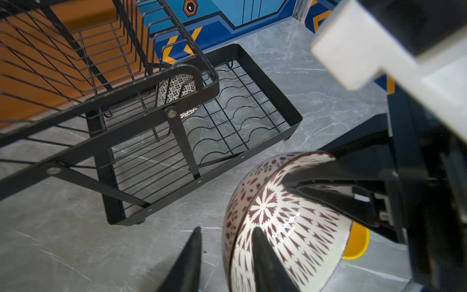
Is the target, the patterned bowl at <307, 231>, left or right of where the fingers are?
right
how far ahead along the gripper direction is the patterned bowl at <307, 231>
Answer in inches. Leave out the unit.
1.6
gripper to the yellow bowl at <359, 239>: go left or go right?
right
